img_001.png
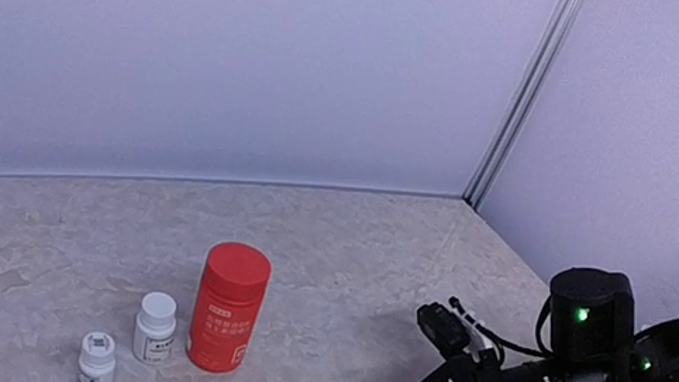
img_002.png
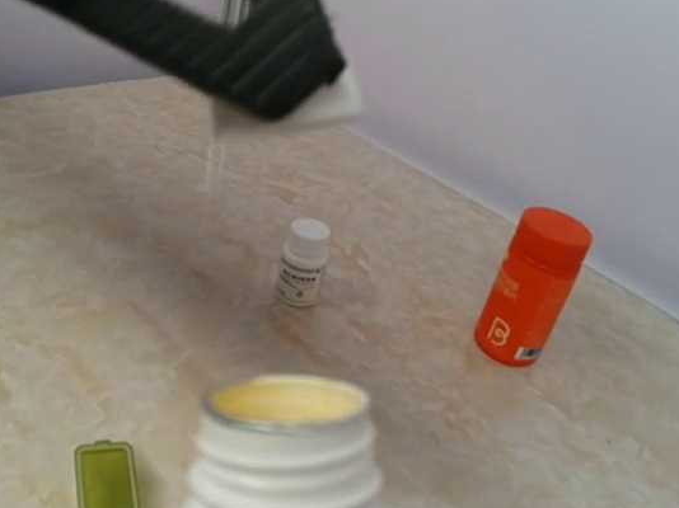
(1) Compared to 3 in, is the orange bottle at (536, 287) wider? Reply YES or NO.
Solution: NO
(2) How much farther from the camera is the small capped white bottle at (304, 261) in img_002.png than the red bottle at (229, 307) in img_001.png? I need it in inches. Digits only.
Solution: 3.0
